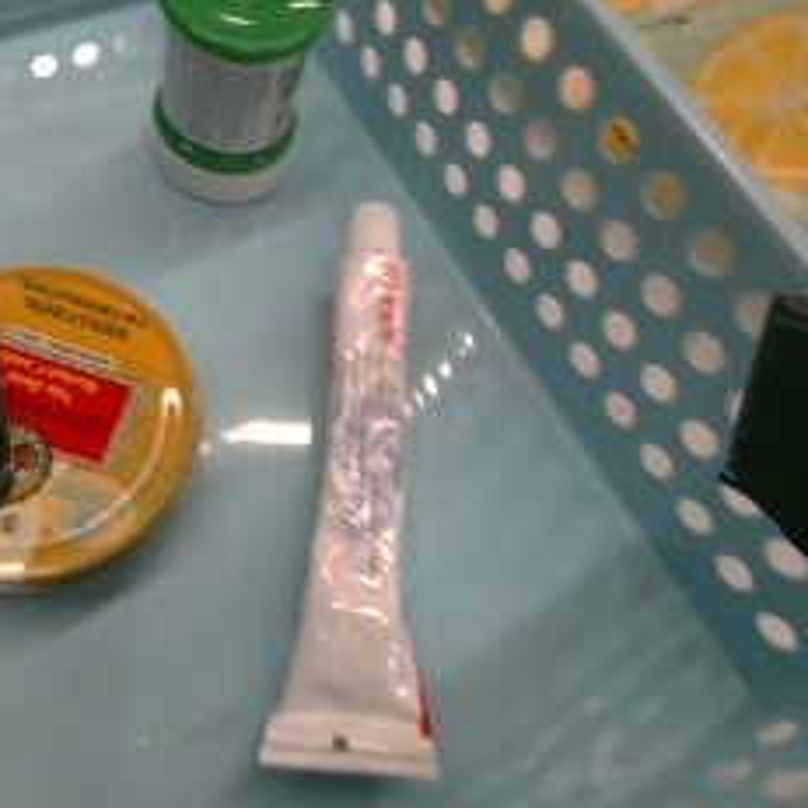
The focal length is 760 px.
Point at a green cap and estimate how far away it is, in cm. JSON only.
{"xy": [243, 5], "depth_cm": 17.1}
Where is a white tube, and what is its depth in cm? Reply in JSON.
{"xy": [358, 508], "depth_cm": 16.6}
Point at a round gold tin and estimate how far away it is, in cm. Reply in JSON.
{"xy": [85, 428], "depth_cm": 15.9}
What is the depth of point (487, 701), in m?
0.172
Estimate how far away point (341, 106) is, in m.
0.236
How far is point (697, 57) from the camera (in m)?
0.218
